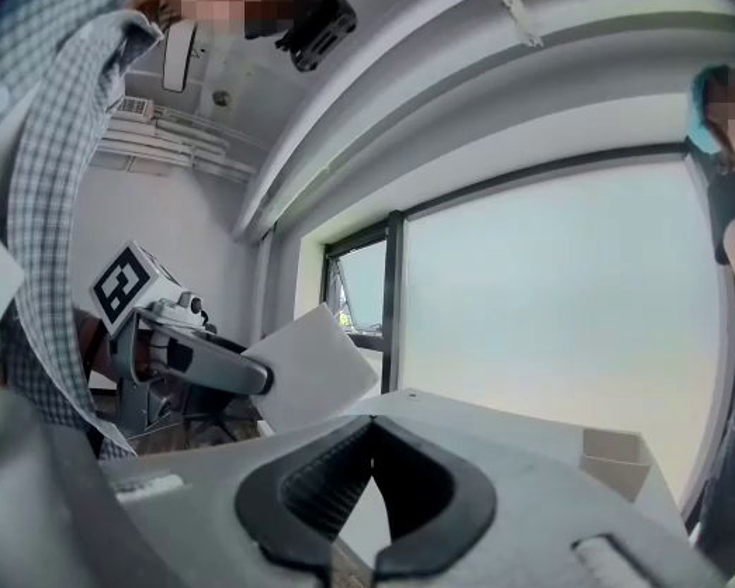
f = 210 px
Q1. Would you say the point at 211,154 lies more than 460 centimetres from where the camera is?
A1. no

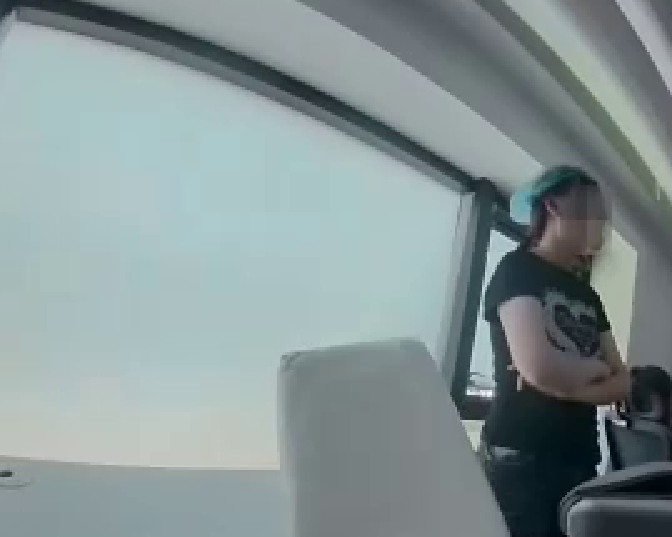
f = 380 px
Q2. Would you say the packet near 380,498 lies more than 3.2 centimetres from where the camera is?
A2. yes

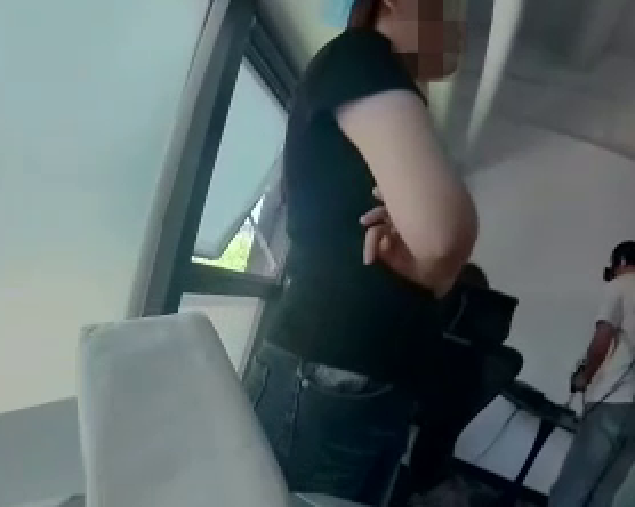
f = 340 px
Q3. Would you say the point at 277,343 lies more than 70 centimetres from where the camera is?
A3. no

